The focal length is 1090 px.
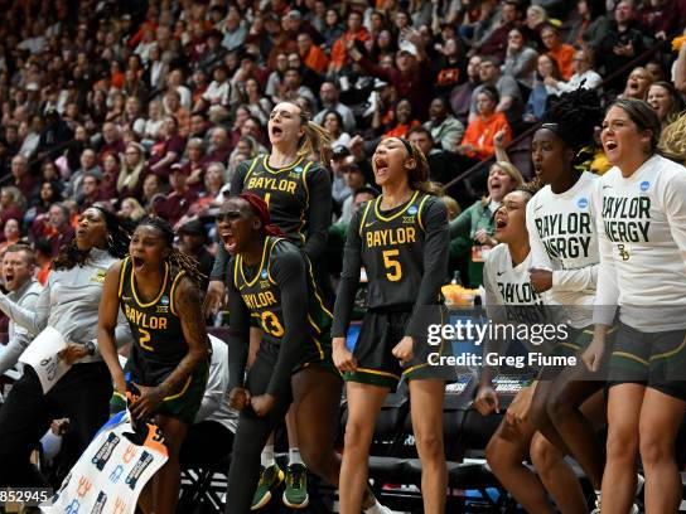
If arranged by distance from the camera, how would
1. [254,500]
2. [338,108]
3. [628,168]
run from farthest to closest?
[338,108]
[254,500]
[628,168]

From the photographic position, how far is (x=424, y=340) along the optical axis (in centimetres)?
487

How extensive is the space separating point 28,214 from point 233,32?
4.17 meters

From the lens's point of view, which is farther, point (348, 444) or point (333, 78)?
point (333, 78)

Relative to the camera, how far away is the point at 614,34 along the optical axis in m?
9.99

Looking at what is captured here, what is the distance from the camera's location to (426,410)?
486 cm

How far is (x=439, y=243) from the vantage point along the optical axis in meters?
4.97

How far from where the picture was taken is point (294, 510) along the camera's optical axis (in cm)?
649

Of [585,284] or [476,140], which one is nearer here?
[585,284]

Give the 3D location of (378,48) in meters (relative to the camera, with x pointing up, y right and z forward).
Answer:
(2.39, 0.41, 12.52)

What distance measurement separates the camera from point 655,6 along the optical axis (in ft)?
34.6

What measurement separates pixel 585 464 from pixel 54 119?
503 inches

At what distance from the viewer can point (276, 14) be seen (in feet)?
49.9

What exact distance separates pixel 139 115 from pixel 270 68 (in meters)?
2.37

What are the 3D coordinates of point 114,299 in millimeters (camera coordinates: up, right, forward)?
(-225, -1221, 5832)

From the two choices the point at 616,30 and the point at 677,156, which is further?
the point at 616,30

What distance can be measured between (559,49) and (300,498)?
6548 millimetres

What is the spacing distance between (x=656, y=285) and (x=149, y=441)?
8.43 feet

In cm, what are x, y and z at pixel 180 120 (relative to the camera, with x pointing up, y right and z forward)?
(178, -211, 1421)

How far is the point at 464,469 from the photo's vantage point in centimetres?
568

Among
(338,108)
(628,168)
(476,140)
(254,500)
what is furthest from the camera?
(338,108)

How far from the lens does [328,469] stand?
5.33m

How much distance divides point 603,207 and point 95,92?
12938mm
